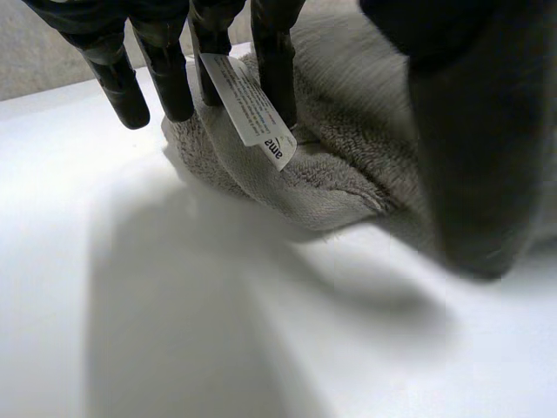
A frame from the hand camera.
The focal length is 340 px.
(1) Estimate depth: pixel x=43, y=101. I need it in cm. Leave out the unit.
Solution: 46.8
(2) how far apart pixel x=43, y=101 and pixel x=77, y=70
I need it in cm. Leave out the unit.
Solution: 10.6
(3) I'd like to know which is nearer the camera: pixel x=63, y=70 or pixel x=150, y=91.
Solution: pixel x=150, y=91
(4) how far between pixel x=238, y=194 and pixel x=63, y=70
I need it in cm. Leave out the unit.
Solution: 47.2
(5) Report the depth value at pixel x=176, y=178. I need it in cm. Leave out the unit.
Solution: 27.6
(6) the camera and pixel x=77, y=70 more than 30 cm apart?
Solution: Yes
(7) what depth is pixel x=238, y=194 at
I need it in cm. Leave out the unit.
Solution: 25.2
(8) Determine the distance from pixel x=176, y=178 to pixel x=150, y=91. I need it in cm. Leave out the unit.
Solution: 24.1
